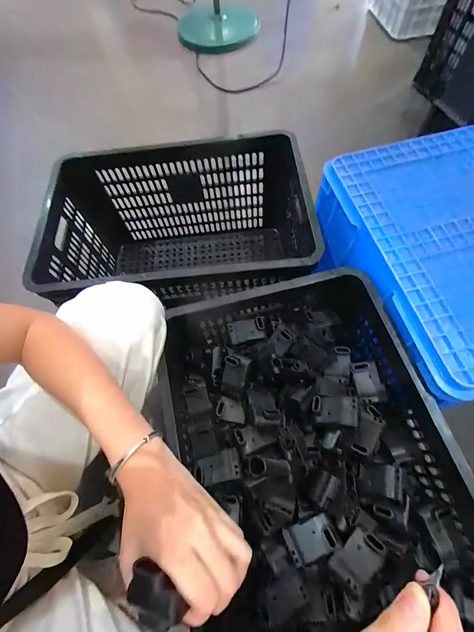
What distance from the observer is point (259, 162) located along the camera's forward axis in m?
0.69

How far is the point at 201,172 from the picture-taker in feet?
2.27

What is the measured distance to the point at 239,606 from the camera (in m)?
0.40

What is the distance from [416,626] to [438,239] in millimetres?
474

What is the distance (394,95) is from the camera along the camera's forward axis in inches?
45.39

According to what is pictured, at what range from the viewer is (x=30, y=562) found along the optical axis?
0.34m

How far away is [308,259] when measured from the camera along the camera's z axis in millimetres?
502

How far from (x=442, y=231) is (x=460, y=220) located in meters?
0.04

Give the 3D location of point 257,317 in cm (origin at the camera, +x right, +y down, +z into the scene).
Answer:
(3.9, 0.2, 54.2)

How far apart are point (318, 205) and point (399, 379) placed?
1.196 feet

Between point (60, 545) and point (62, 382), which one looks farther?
point (60, 545)

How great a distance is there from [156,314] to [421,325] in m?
0.37

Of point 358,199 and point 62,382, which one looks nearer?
point 62,382

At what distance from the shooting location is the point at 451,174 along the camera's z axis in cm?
51.1

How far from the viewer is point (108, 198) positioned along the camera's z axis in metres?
0.73

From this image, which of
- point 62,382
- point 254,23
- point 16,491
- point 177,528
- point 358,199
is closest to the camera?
point 177,528

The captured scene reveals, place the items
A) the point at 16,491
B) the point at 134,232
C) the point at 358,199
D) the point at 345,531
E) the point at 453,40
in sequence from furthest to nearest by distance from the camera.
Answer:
the point at 453,40 > the point at 134,232 > the point at 358,199 > the point at 345,531 > the point at 16,491

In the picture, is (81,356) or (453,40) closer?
(81,356)

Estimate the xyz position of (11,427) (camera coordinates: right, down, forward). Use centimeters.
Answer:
(-28.9, 14.3, 37.3)

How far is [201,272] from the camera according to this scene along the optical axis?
49.6 cm

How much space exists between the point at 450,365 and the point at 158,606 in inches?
15.83

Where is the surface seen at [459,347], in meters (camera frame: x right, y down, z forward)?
(0.296, 0.042, 0.386)

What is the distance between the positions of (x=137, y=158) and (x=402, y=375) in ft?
2.17
